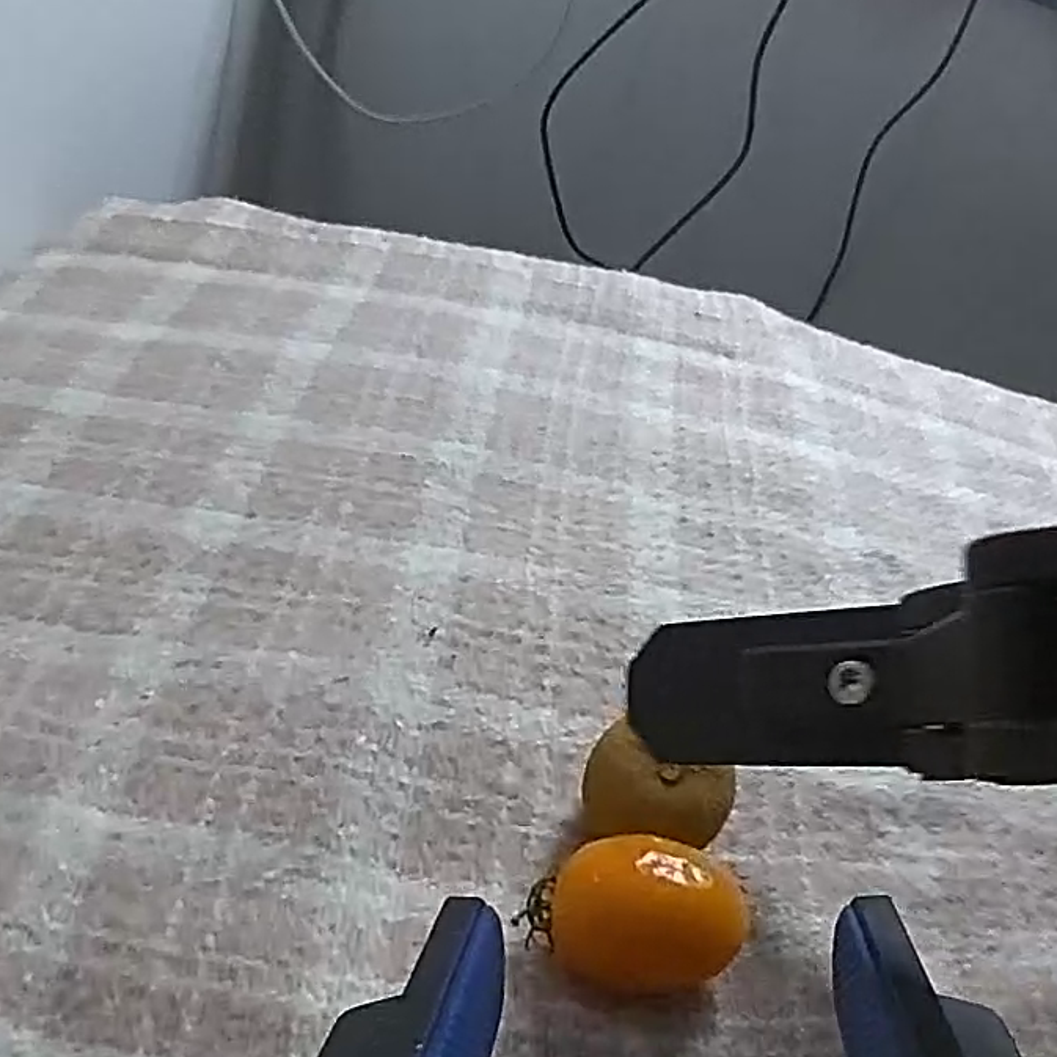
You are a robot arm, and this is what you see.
Question: Given a maximum jaw aperture of 6 centimeters, is the glossy orange fruit at [640, 916] narrow enough to be grasped between the jaws?
Answer: Yes

Question: Considering the location of the glossy orange fruit at [640, 916], what displacement along the camera's left/right, up/down and forward/back would the brownish fruit at [630, 795] need to reach it?
Answer: 0.2 centimeters right; 1.5 centimeters down; 1.8 centimeters back

